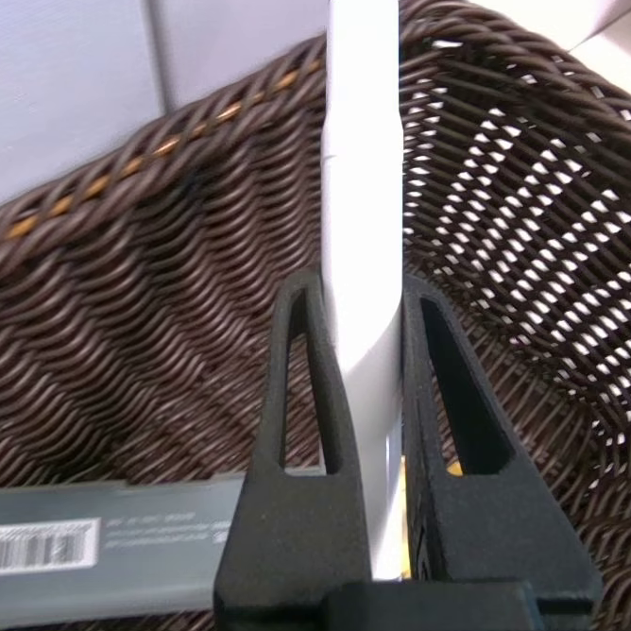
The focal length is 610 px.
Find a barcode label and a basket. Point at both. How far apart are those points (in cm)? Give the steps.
Barcode label: at (45, 547), depth ≈ 17.5 cm
Basket: at (41, 355), depth ≈ 17.4 cm
Gap in the image plane ≈ 5.6 cm
Depth gap = 17.5 - 17.4 = 0.1 cm
Total distance = √(gap in the image plane² + depth gap²) = √(5.6² + 0.1²) = 5.6 cm
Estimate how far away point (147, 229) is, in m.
0.173
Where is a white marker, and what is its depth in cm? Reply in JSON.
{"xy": [360, 138], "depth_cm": 12.2}
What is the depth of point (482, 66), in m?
0.204
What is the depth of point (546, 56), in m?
0.195
